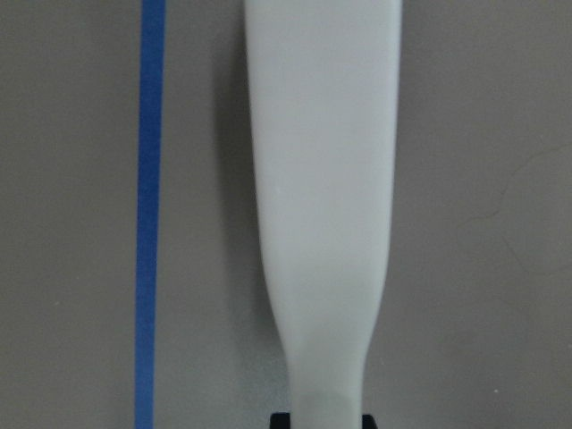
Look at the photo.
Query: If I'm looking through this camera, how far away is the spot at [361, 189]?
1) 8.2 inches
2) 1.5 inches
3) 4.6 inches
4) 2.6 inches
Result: 3) 4.6 inches
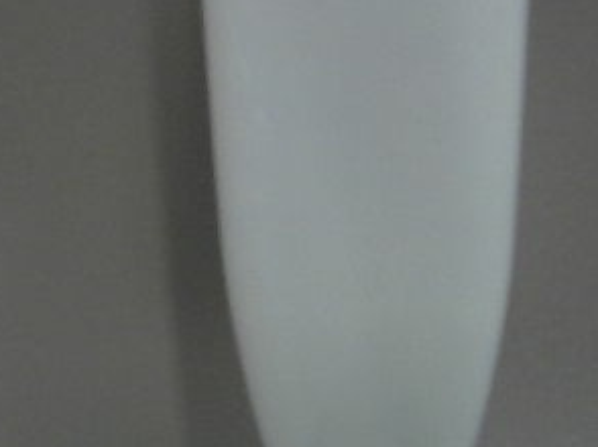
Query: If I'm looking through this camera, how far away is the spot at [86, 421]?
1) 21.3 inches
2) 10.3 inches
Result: 2) 10.3 inches
